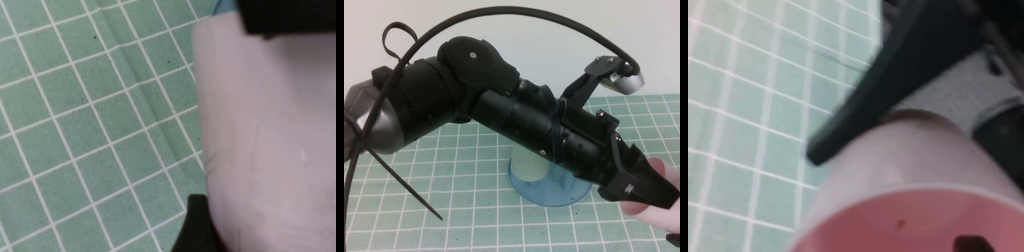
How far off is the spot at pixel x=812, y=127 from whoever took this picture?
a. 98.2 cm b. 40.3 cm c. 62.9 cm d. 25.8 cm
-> b
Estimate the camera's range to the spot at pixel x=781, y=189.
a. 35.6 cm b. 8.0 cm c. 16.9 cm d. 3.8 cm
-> a
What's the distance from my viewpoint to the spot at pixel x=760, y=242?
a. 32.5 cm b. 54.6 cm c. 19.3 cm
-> a
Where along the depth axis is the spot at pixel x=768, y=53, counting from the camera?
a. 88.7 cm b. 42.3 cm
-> b
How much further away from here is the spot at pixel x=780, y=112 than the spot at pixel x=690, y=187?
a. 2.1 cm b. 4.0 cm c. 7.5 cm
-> c
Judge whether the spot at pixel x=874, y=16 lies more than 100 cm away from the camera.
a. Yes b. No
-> b
